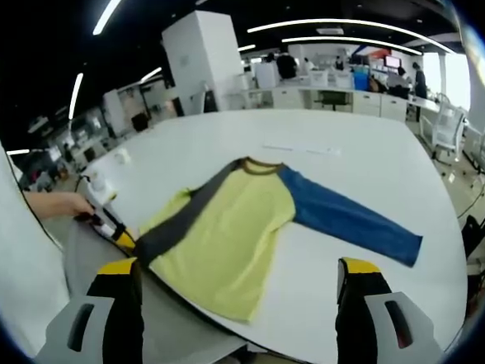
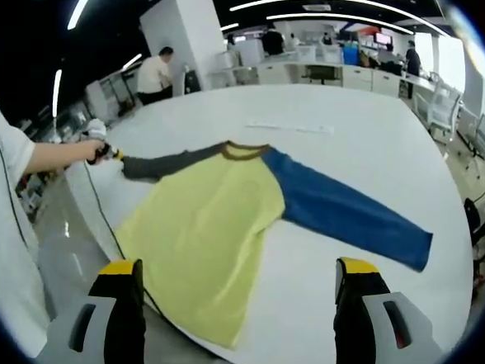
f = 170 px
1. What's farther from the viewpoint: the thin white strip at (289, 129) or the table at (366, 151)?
the thin white strip
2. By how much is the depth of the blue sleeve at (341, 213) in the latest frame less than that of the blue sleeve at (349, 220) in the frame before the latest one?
4.7cm
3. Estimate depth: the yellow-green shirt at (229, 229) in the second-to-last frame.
37.1cm
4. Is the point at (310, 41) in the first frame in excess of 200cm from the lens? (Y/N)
Y
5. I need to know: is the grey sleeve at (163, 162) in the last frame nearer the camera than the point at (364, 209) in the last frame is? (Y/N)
N
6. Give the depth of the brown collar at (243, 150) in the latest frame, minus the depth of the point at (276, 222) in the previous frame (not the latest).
12.2cm
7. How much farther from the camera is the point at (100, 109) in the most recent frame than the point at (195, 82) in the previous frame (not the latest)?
112.4cm
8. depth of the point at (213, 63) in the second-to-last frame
252.8cm
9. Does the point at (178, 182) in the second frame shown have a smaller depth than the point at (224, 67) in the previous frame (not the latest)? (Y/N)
Y
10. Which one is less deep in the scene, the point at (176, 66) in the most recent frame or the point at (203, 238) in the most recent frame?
the point at (203, 238) in the most recent frame
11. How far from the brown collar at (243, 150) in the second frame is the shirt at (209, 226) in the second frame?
23.7cm
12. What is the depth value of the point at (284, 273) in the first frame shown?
26.6cm
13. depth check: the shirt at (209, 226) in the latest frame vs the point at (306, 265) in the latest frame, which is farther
the shirt at (209, 226) in the latest frame
